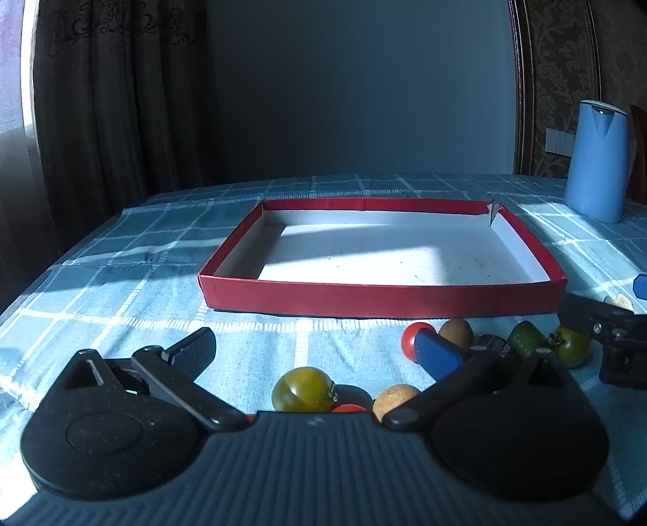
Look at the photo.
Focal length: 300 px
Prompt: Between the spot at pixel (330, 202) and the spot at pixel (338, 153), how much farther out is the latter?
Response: Something like 770 mm.

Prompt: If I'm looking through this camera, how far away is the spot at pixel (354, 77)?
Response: 992 mm.

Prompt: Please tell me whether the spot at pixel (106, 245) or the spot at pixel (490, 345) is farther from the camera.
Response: I'd go with the spot at pixel (106, 245).

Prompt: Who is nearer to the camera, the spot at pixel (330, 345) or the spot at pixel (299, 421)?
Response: I'd say the spot at pixel (299, 421).

